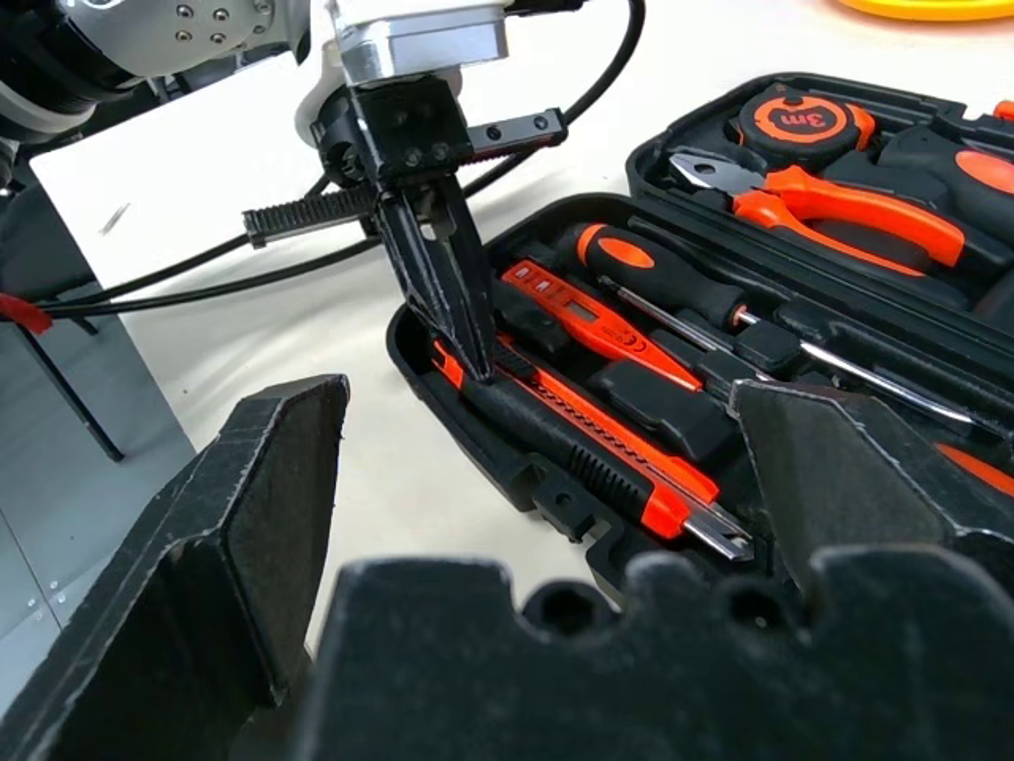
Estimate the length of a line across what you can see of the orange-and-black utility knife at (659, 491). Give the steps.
Physical size ≈ 10.5 cm
Endpoints: (495, 378), (752, 555)
Apparent size = sqrt((752 - 495)^2 + (555 - 378)^2) = 312 px
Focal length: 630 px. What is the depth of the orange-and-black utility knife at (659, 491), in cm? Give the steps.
Depth = focal length * physical size / apparent size = 630 * 10.5 / 312 = 21.2 cm
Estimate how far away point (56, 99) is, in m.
0.252
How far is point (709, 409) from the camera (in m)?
0.217
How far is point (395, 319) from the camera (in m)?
0.261
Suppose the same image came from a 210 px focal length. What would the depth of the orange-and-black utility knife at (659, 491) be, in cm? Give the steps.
Depth = focal length * physical size / apparent size = 210 * 10.5 / 312 = 7.1 cm
